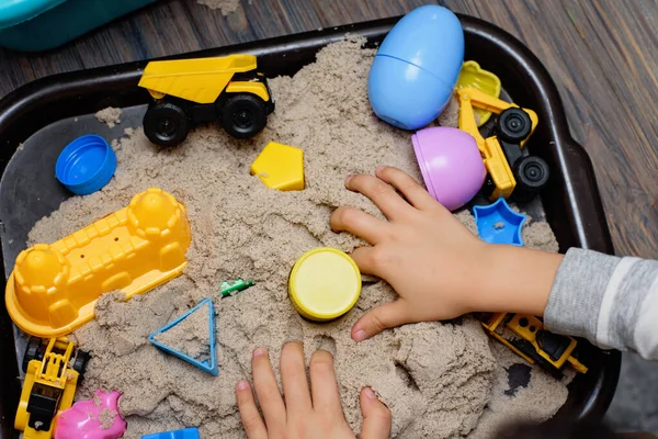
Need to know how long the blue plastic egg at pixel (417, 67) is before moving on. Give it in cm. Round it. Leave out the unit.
9
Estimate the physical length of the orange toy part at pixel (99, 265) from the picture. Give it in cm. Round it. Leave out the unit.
14
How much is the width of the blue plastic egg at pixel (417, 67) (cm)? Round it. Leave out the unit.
6
